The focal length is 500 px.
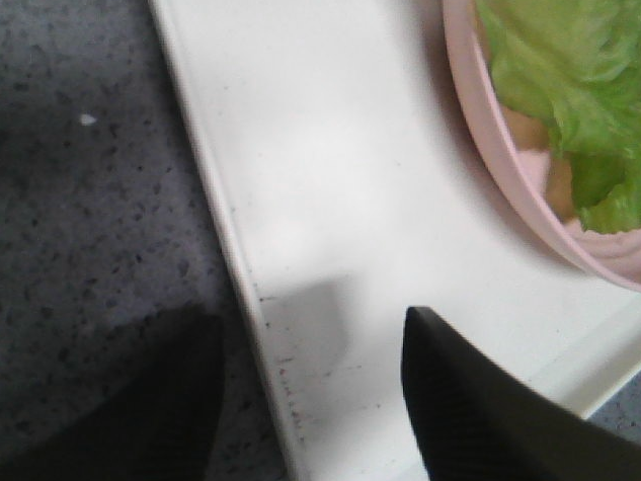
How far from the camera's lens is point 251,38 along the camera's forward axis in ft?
0.45

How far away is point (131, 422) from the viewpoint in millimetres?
72

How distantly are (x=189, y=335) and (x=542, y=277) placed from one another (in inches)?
5.75

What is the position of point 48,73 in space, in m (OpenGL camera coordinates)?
(-0.061, 0.037, -0.109)

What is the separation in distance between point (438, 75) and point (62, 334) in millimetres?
142

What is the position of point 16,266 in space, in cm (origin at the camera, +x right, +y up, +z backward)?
(-6.2, -0.5, -10.2)

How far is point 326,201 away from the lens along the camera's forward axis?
14.7 cm

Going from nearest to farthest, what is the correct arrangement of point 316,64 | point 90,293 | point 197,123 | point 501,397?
point 501,397
point 90,293
point 197,123
point 316,64

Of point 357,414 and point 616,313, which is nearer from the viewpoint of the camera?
point 357,414

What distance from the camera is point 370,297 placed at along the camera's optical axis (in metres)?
0.15

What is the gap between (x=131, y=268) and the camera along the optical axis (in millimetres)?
116

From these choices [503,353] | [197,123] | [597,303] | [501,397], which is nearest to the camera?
[501,397]

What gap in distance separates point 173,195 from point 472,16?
103mm

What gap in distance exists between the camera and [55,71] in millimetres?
110

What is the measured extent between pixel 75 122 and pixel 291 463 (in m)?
0.10

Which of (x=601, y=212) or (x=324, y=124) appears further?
(x=601, y=212)

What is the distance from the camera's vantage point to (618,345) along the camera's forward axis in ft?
0.70

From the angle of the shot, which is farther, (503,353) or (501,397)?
(503,353)

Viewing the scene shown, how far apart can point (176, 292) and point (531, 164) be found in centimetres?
14.1

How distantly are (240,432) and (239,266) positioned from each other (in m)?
0.04

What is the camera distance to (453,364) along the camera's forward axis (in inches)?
3.61

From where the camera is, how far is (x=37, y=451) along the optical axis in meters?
0.07

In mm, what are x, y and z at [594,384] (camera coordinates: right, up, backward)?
(105, -55, -198)
